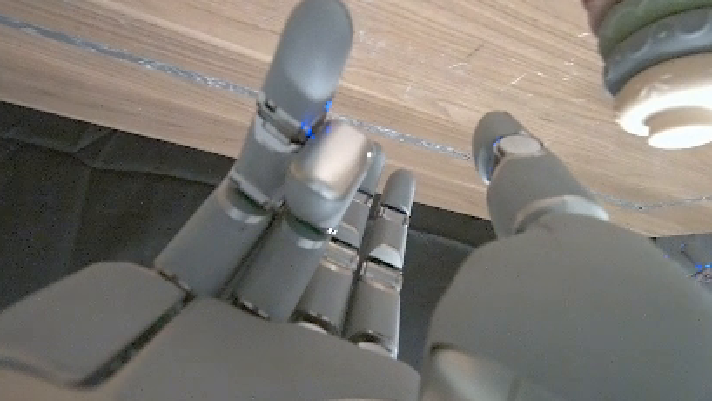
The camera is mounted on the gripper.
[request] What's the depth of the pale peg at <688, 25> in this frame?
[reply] about 16.9 cm
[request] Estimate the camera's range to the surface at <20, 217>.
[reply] about 55.2 cm
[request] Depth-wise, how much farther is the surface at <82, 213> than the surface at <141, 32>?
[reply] about 21.3 cm
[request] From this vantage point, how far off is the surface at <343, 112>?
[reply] about 46.7 cm
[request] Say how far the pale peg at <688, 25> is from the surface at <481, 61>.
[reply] about 18.6 cm
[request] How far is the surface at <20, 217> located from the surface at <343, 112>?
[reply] about 49.6 cm
